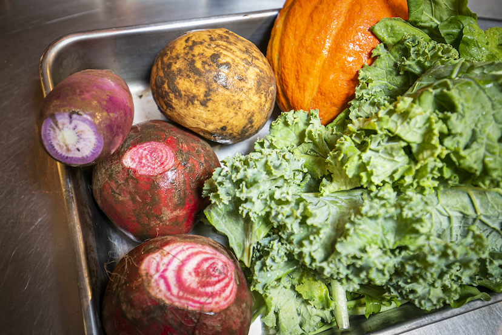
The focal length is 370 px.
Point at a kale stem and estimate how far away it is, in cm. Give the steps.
Location: (340, 305)
Endpoints: (336, 280), (344, 328)
Size in the image = √((344 - 336)² + (328 - 280)²) = 49 px
Actual size ≈ 3.5 cm
Depth = focal length · actual size / size in the image = 370 · 3.5 / 49 = 26.4 cm
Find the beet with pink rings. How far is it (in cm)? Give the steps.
Location: (155, 181)
Endpoints: (111, 221), (202, 139)
Size in the image = √((202 - 111)² + (221 - 139)²) = 122 px
Actual size ≈ 8.9 cm
Depth = focal length · actual size / size in the image = 370 · 8.9 / 122 = 27.0 cm
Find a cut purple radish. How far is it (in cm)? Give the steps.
Location: (85, 117)
Endpoints: (49, 153), (123, 81)
Size in the image = √((123 - 49)² + (153 - 81)²) = 103 px
Actual size ≈ 6.7 cm
Depth = focal length · actual size / size in the image = 370 · 6.7 / 103 = 24.1 cm
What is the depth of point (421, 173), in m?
0.218
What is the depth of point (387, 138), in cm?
22.4
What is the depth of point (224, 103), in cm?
28.0
